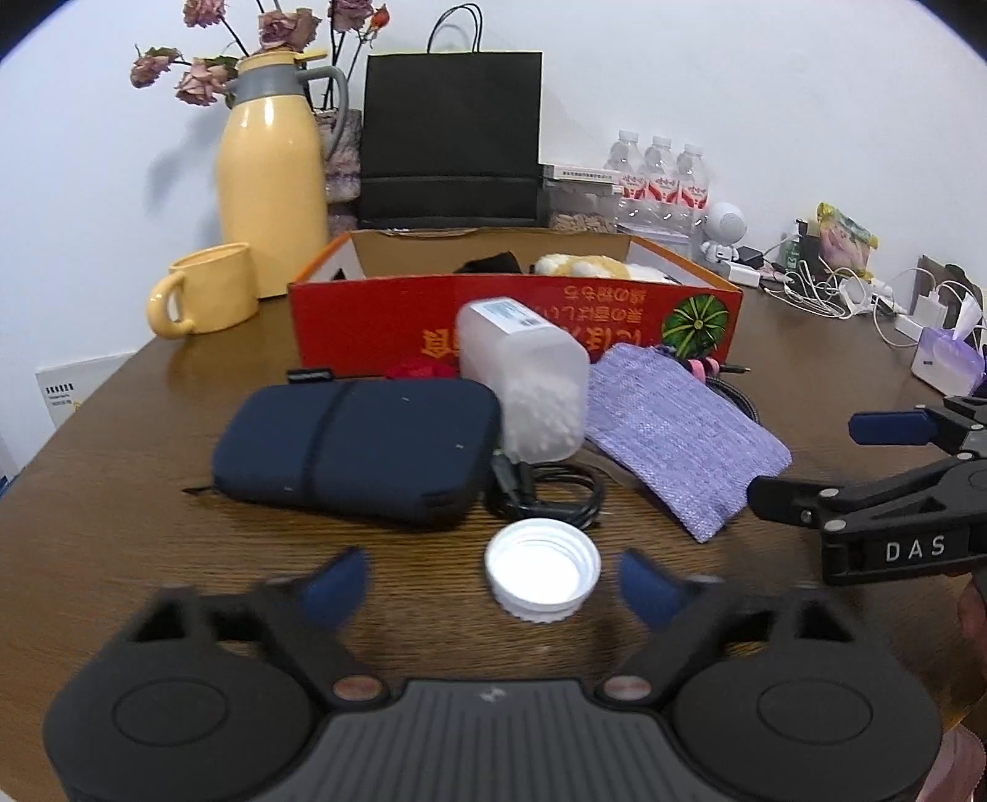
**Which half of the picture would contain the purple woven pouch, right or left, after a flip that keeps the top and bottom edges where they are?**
left

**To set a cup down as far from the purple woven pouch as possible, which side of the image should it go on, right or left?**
left

